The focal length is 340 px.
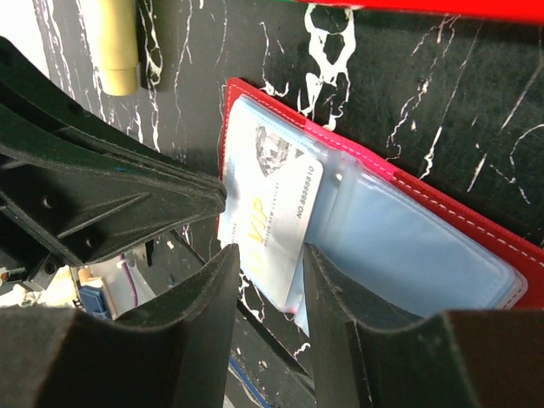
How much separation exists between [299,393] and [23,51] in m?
0.629

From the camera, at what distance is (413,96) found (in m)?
0.107

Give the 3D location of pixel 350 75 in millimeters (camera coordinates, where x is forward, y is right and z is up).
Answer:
(122, 28, 46)

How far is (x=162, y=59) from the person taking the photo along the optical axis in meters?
0.229

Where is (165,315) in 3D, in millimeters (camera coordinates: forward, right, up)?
(73, -23, -24)

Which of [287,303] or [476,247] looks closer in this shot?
[476,247]

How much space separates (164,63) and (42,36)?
39.8 cm

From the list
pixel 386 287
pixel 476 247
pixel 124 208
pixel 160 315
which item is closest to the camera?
pixel 160 315

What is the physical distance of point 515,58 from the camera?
0.084 metres

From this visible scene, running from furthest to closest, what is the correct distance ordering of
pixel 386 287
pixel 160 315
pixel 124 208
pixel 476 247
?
1. pixel 124 208
2. pixel 386 287
3. pixel 476 247
4. pixel 160 315

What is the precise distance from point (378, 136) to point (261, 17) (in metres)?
0.077

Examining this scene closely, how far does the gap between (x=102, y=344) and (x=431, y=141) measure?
0.339 ft

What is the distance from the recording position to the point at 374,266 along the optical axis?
0.124m

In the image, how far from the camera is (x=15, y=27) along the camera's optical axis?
510mm

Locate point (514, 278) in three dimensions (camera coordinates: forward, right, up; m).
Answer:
(0.092, 0.066, -0.020)

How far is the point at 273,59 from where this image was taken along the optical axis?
14.9cm

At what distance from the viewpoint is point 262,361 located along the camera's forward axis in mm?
249

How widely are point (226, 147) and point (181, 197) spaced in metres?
0.036

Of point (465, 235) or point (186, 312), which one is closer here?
point (186, 312)

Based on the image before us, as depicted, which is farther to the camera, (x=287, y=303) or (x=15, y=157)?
(x=287, y=303)

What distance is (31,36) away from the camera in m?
0.528

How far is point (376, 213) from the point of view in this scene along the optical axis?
0.120 m
